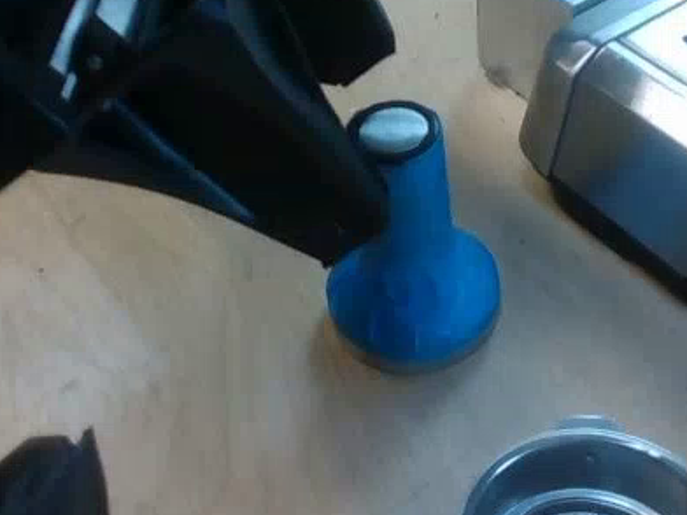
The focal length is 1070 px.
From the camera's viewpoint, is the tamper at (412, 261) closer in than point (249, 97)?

no

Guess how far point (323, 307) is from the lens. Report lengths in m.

0.324 m

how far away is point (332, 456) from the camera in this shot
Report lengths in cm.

28.8 cm

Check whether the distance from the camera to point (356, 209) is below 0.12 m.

no

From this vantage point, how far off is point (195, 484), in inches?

11.3 in

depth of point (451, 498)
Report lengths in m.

0.275 m

